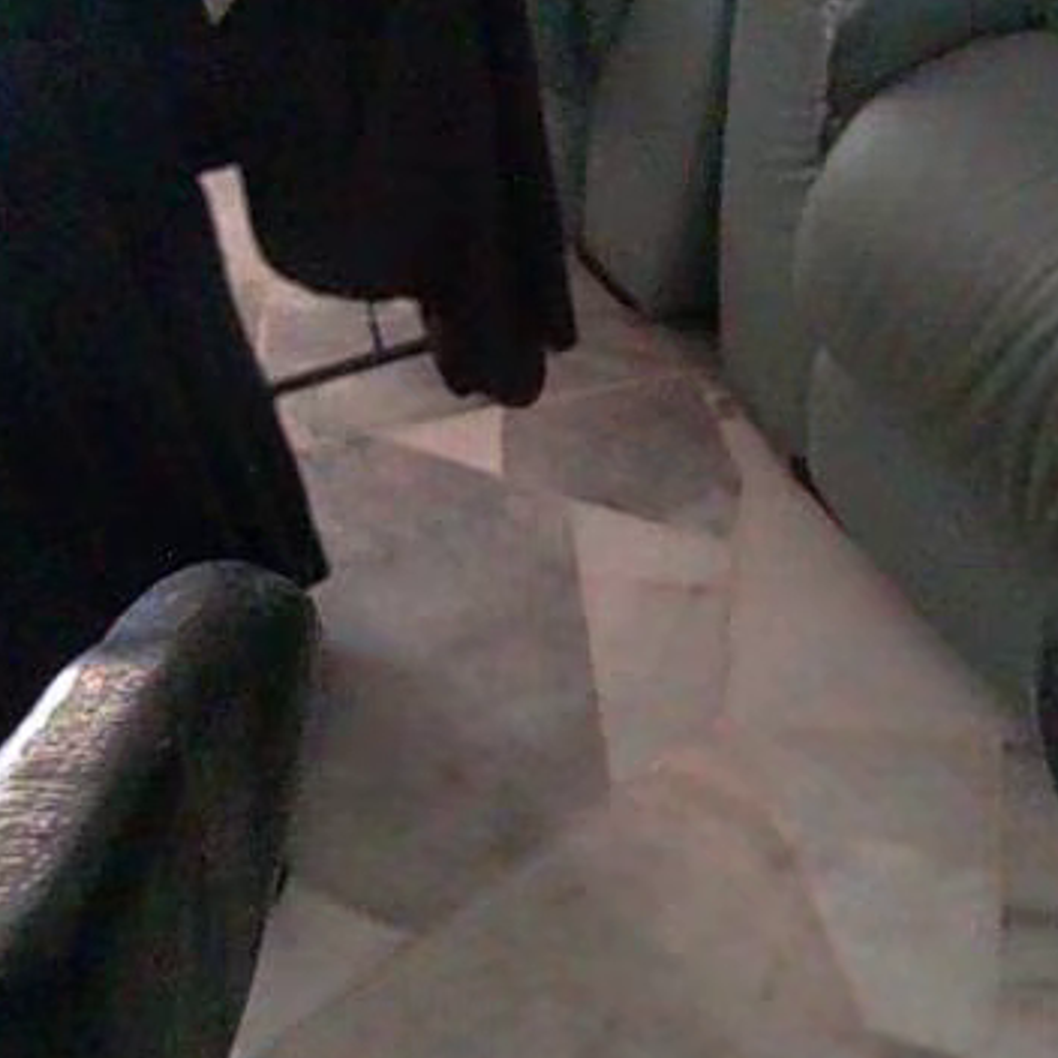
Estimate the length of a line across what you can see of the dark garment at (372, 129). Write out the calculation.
Physical size ≈ 16.5 cm
Edge pixels: (231, 152), (540, 103)
Size in the image = √((540 - 231)² + (152 - 103)²) = 313 px
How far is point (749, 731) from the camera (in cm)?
98.2
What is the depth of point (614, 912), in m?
0.878
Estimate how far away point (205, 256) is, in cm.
66.1
